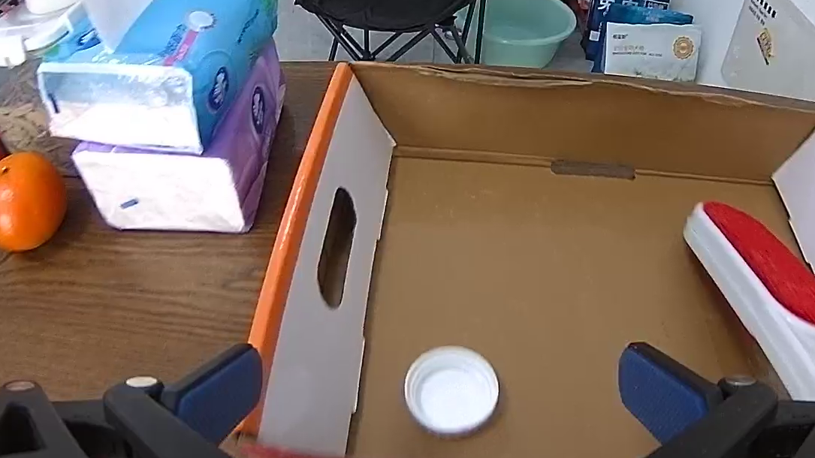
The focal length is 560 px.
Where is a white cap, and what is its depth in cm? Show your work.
Pixel: (451, 389)
Opposite edges: (404, 390), (498, 390)
Apparent size = 498 - 404 = 94 px
True size ≈ 4.2 cm
Distance = focal length · true size / apparent size = 560 · 4.2 / 94 = 25.0 cm
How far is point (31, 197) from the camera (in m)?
0.27
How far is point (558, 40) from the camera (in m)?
1.65
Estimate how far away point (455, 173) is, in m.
0.35
